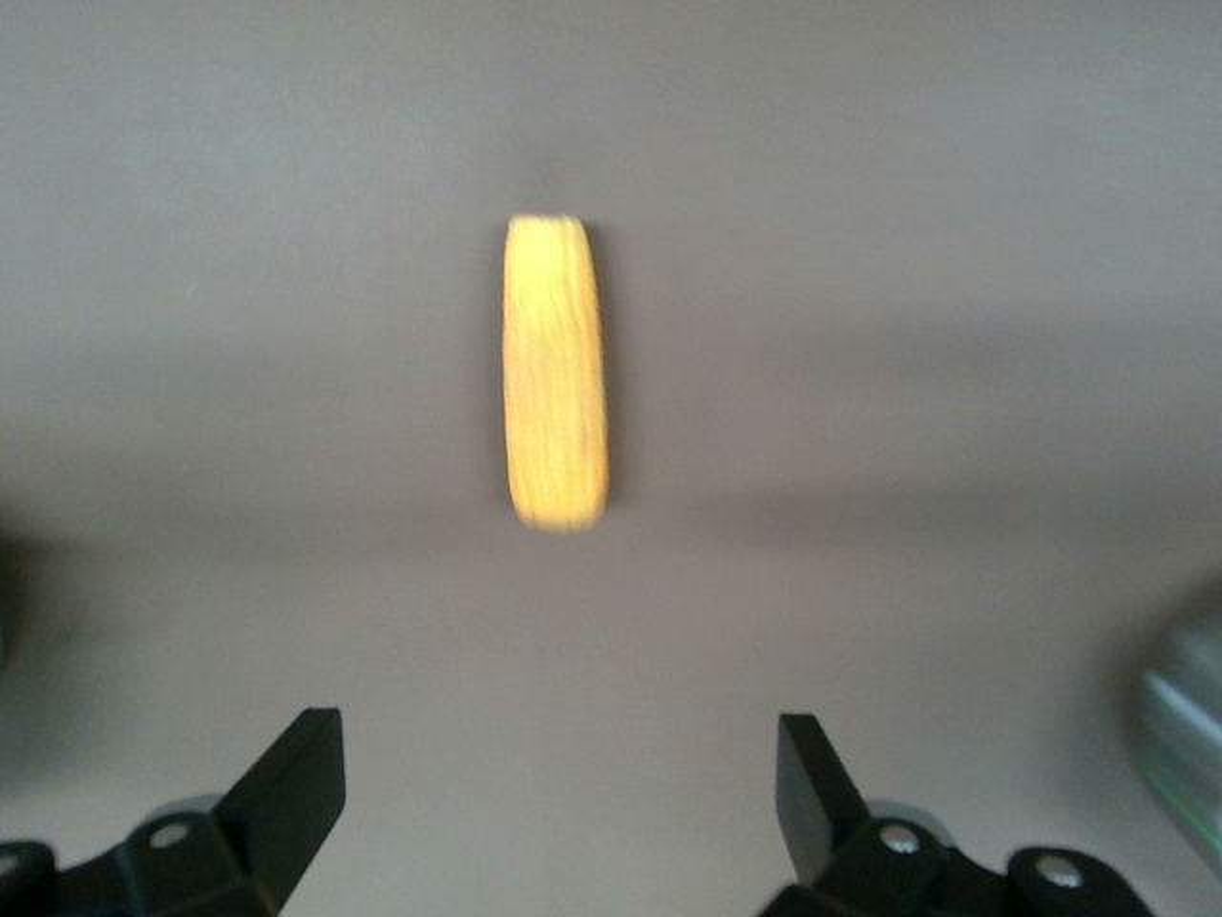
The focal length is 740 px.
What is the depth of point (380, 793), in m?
0.494
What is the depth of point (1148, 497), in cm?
40.4
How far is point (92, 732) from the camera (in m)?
0.493
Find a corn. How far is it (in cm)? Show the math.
Pixel: (554, 335)
Opposite edges: (547, 217), (560, 530)
Size in the image = sqrt((560 - 547)^2 + (530 - 217)^2) = 313 px
Physical size: about 15.5 cm
Distance from the camera = focal length * physical size / size in the image = 740 * 15.5 / 313 = 36.6 cm
